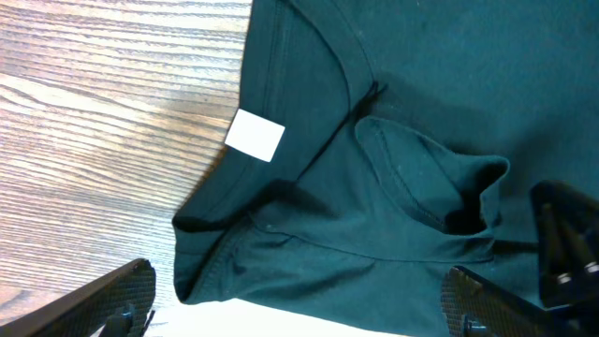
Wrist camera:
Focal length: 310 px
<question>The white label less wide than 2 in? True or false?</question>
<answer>True</answer>
